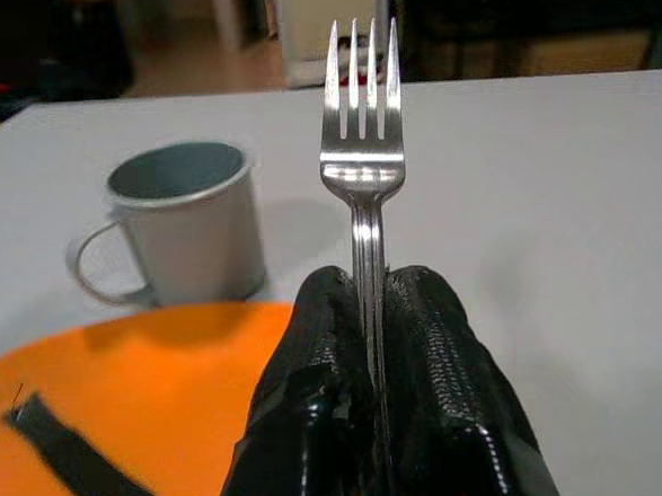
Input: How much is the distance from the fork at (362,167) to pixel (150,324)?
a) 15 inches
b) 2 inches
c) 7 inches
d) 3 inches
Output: c
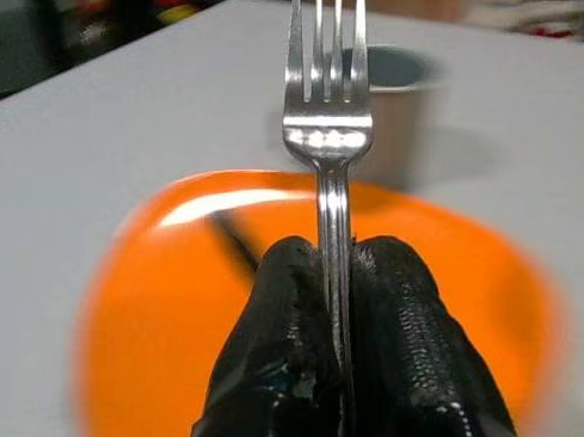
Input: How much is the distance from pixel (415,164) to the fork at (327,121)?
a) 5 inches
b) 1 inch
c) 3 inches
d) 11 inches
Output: d
